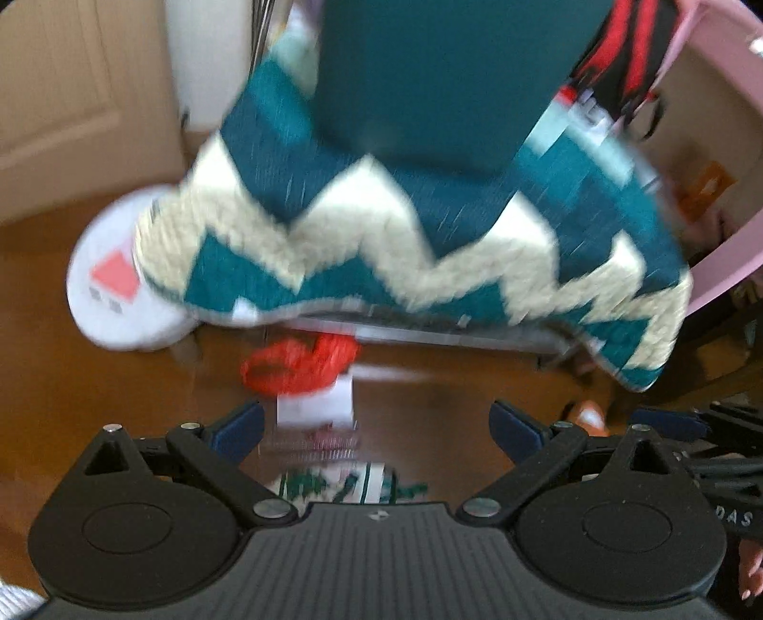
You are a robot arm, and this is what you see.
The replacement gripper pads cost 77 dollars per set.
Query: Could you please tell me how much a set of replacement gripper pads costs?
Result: A set of replacement gripper pads costs 77 dollars.
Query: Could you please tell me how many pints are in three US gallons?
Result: There are 24 US pints in three US gallons.
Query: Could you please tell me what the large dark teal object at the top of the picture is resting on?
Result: A zigzag-patterned fabric
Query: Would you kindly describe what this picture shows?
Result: A black gripper reaches over a brown floor with a few scattered wrappers, in front of a zigzag-patterned textile with a large dark teal object on it.
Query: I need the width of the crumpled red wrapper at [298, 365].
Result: I'd put it at 3.8in.
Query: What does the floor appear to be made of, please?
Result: Brown wood or wood-look material
